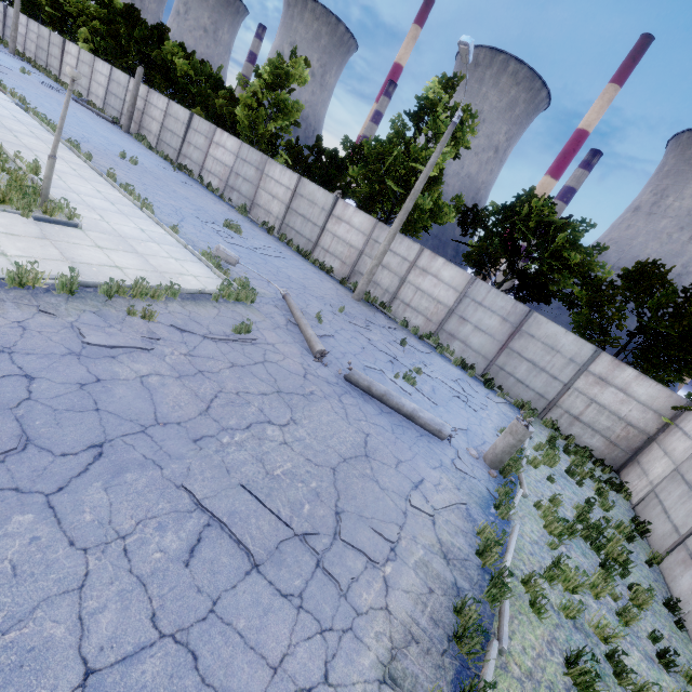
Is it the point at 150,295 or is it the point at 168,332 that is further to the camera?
the point at 150,295

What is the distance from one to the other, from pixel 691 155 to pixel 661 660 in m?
89.6

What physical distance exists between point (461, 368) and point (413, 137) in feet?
42.3

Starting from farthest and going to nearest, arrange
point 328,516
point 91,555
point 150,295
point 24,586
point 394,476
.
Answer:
point 150,295 → point 394,476 → point 328,516 → point 91,555 → point 24,586

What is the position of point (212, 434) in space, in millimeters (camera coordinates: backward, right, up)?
(-5258, -2029, -1339)

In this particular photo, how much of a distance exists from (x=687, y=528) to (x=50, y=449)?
43.6ft

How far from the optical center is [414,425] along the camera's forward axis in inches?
346

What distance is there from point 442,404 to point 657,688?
22.2ft

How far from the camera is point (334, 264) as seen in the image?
64.3ft

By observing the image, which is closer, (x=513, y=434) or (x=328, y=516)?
(x=328, y=516)

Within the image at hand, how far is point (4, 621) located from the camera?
2.65 metres

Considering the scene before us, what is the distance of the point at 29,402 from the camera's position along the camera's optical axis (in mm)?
4250

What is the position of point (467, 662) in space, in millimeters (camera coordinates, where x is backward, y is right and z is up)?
(-4172, 1467, -3813)

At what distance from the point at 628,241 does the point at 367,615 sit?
8582 centimetres

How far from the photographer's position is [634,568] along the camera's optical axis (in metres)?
8.09

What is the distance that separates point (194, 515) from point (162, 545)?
0.47 meters

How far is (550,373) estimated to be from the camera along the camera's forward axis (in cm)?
1474

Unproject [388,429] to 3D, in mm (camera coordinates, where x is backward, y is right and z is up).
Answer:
(-7965, 983, -1929)

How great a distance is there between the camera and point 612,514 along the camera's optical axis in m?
9.38

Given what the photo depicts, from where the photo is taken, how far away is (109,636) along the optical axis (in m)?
2.86

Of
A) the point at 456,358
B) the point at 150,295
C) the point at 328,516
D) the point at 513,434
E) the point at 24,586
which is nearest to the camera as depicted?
the point at 24,586

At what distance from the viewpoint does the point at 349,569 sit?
174 inches

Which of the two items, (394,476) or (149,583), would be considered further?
(394,476)
